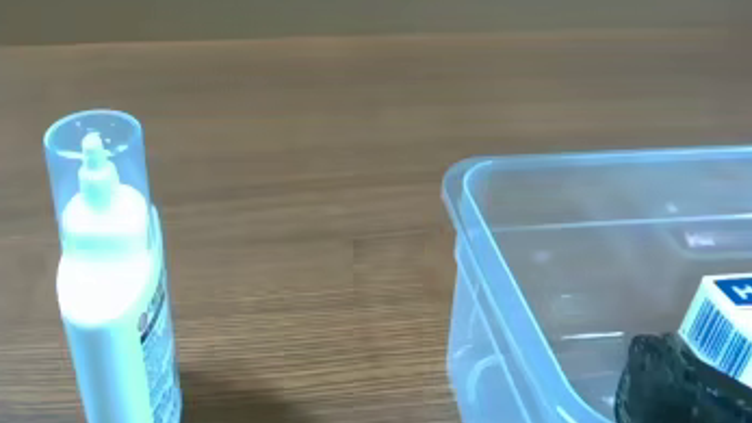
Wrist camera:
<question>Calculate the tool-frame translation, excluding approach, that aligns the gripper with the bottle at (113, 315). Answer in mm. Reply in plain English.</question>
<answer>The sideways and vertical offset from the gripper's axis to the bottle at (113, 315) is 49 mm to the left and 67 mm down.</answer>
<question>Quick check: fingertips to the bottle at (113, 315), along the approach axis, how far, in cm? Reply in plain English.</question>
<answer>The forward offset of the bottle at (113, 315) from the gripper's fingertips along the gripper's pointing direction is 8.7 cm.</answer>
